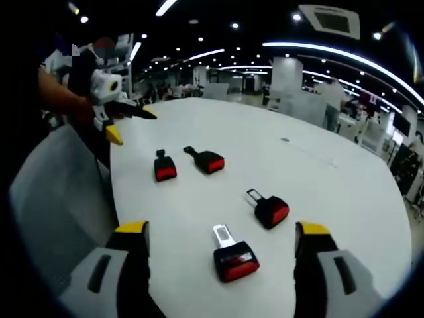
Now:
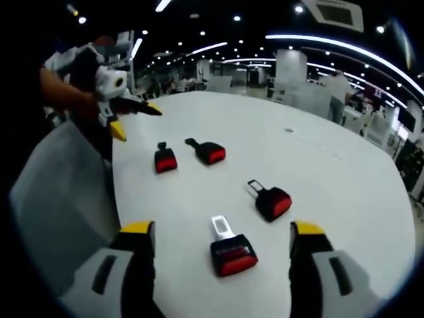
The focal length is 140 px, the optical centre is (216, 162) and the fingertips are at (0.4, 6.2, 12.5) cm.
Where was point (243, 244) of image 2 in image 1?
[245, 250]
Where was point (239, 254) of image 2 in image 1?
[242, 260]
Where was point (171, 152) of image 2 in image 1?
[170, 160]
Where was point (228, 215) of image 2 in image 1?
[229, 224]
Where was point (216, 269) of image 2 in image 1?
[220, 275]
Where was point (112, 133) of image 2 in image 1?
[108, 137]
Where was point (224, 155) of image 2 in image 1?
[223, 164]
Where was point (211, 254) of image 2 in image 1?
[214, 261]
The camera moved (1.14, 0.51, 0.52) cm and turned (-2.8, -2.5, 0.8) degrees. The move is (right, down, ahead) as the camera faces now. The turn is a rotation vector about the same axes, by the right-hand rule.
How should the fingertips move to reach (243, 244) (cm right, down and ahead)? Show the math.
In image 1: (245, 250)
Lens distortion: too large to triangulate
Depth by eye: about 14.2 cm
Right of the camera: about 3.1 cm
Down from the camera: about 9.6 cm
Offset = (right, down, depth) - fingertips = (3.1, 9.6, 14.2) - (0.4, 6.2, 12.5) = (2.7, 3.4, 1.7) cm
Between the fingers? no
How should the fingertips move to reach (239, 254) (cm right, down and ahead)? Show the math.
In image 1: (242, 260)
Lens distortion: too large to triangulate
Depth by eye: about 13.1 cm
Right of the camera: about 2.6 cm
Down from the camera: about 10.4 cm
Offset = (right, down, depth) - fingertips = (2.6, 10.4, 13.1) - (0.4, 6.2, 12.5) = (2.2, 4.2, 0.6) cm
Between the fingers? no
